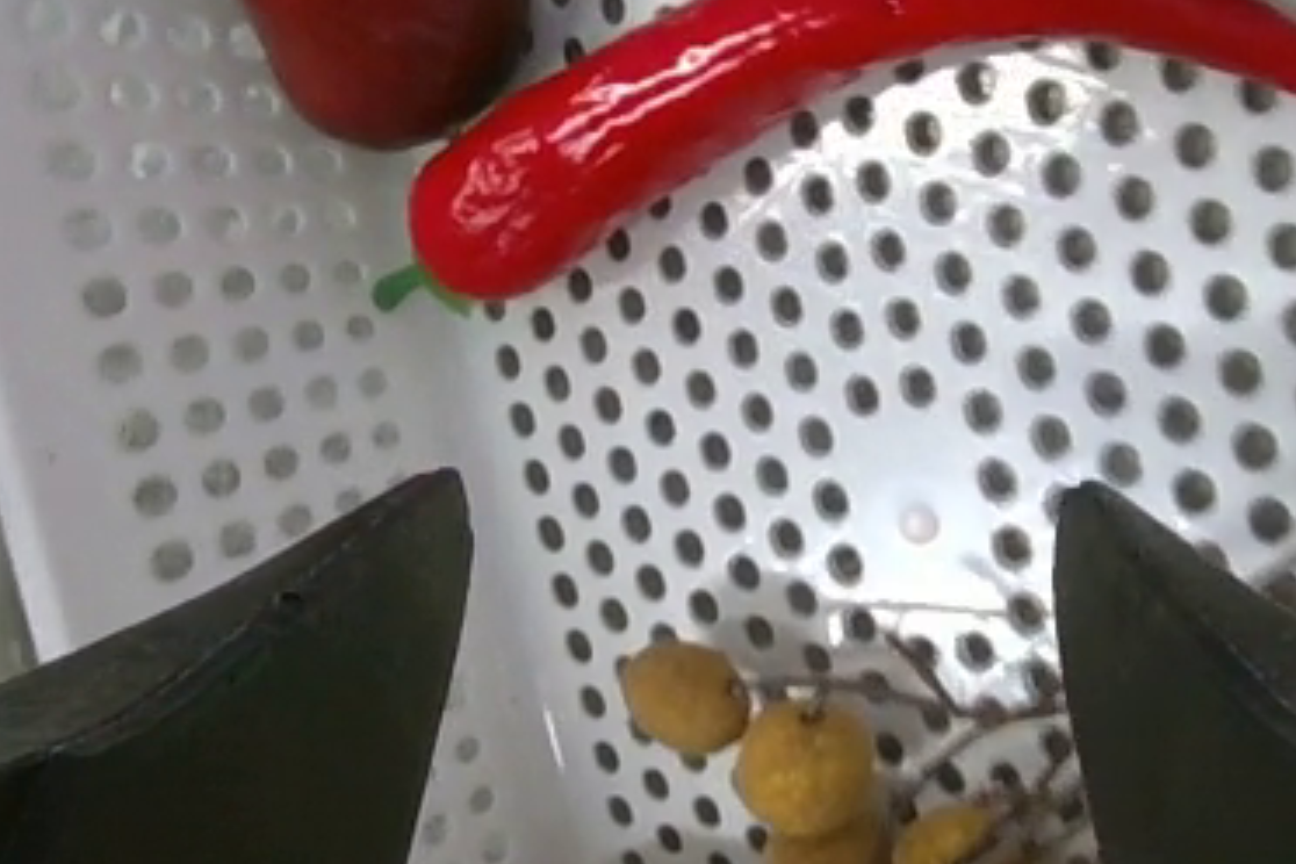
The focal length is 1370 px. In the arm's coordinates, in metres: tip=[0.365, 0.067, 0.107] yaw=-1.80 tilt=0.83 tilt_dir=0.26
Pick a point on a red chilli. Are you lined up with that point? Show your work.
Red chilli: at (583, 148)
Going straight down, the gripper lands at: (1019, 371)
Offset right in the picture: about -0.065 m
Offset up in the picture: about 0.036 m
Picture right, in the arm's axes = (cos(yaw), sin(yaw)) = (cos(-1.80), sin(-1.80)) = (-0.227, -0.974)
Picture up, in the arm's axes = (-sin(yaw), cos(yaw)) = (0.974, -0.227)
Move = offset right * picture right + offset up * picture up = -0.065 * (-0.227, -0.974) + 0.036 * (0.974, -0.227) = (0.050, 0.055) m
Target = tip + move = (0.365, 0.067) + (0.050, 0.055) = (0.415, 0.122) m
Length of the move = sqrt(0.050^2 + 0.055^2) = 0.074 m
Lined up (within 0.02 m)? 0.074 >= 0.02, so no
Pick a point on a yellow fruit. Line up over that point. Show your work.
Yellow fruit: at (684, 695)
Going straight down, the gripper lands at: (1019, 371)
Offset right in the picture: about -0.050 m
Offset up in the picture: about -0.058 m
Picture right, in the arm's axes = (cos(yaw), sin(yaw)) = (cos(-1.80), sin(-1.80)) = (-0.227, -0.974)
Picture up, in the arm's axes = (-sin(yaw), cos(yaw)) = (0.974, -0.227)
Move = offset right * picture right + offset up * picture up = -0.050 * (-0.227, -0.974) + (-0.058) * (0.974, -0.227) = (-0.045, 0.062) m
Target = tip + move = (0.365, 0.067) + (-0.045, 0.062) = (0.320, 0.129) m
Length of the move = sqrt((-0.045)^2 + 0.062^2) = 0.077 m
Lined up before moving (within 0.02 m)? 0.077 >= 0.02, so no
